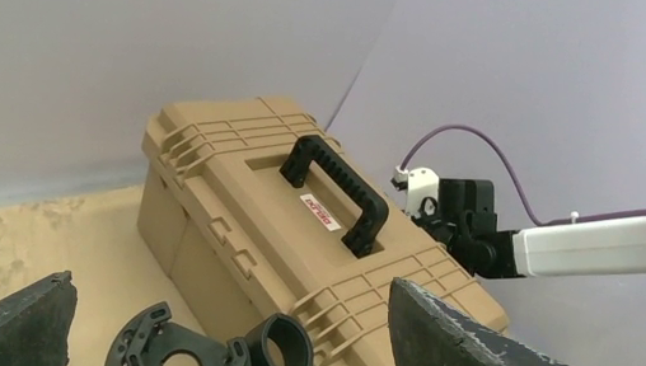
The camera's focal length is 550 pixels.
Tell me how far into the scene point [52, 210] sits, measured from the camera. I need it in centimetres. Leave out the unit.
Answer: 72.3
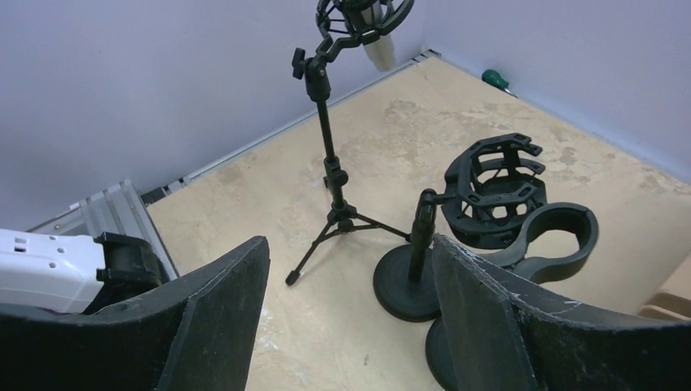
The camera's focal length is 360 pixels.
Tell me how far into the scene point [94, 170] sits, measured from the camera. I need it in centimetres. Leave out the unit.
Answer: 59.4
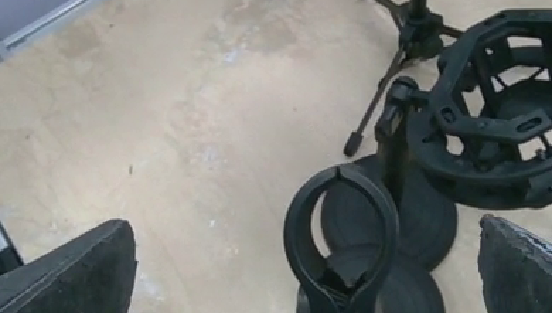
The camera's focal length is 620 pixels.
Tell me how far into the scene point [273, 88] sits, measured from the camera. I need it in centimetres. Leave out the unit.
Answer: 57.5
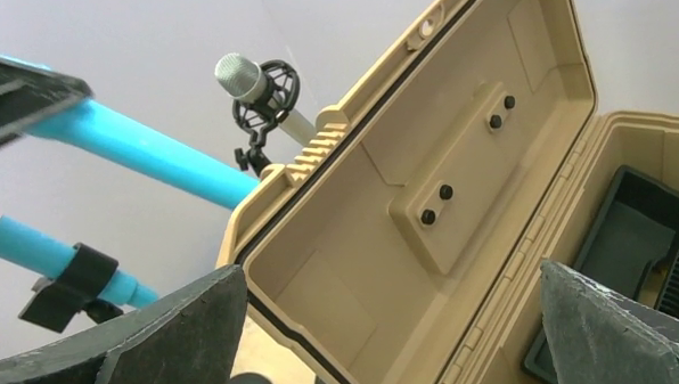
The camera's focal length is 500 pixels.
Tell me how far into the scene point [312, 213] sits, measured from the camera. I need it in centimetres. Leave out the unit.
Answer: 30.2
